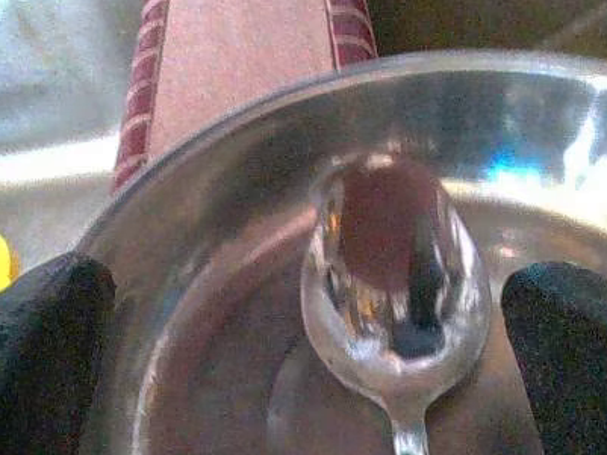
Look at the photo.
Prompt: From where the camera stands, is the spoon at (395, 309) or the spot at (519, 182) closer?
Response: the spoon at (395, 309)

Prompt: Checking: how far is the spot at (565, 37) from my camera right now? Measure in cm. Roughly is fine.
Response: 34 cm

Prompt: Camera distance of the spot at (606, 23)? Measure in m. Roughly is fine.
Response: 0.33 m

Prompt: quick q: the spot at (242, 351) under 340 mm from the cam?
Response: yes

